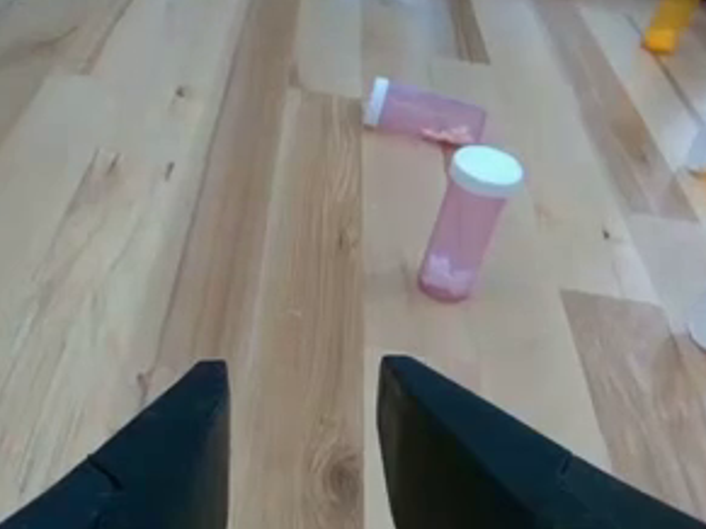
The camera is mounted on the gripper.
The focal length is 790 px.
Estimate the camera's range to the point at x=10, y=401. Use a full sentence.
The range from the camera to the point at x=10, y=401 is 24.7cm.
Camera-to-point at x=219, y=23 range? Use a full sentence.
By my estimate, the point at x=219, y=23 is 51.1cm from the camera.
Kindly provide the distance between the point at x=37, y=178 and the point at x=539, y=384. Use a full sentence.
Between the point at x=37, y=178 and the point at x=539, y=384, the distance is 23.2cm.
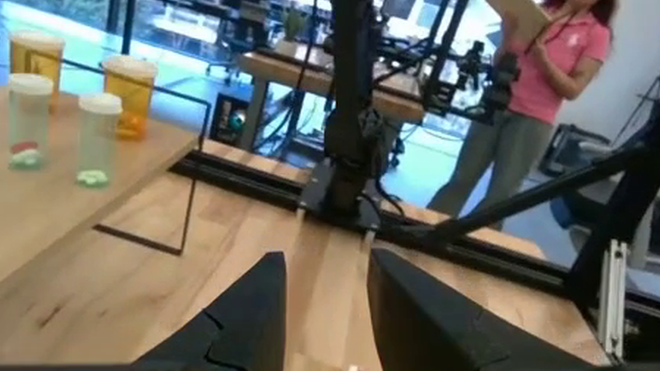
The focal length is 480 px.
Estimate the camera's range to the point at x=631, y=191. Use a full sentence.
The range from the camera to the point at x=631, y=191 is 66.3cm.
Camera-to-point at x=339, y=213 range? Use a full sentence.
By my estimate, the point at x=339, y=213 is 72.0cm from the camera.
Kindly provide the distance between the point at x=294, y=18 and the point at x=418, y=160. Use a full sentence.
Between the point at x=294, y=18 and the point at x=418, y=160, the distance is 199.3cm.
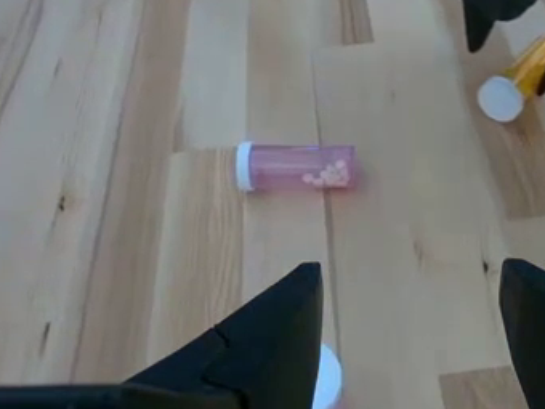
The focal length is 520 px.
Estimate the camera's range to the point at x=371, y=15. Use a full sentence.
The range from the camera to the point at x=371, y=15 is 36.8cm.
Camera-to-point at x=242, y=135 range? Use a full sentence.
By my estimate, the point at x=242, y=135 is 32.1cm from the camera.
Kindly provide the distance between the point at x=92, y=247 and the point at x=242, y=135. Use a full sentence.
Between the point at x=92, y=247 and the point at x=242, y=135, the distance is 10.3cm.
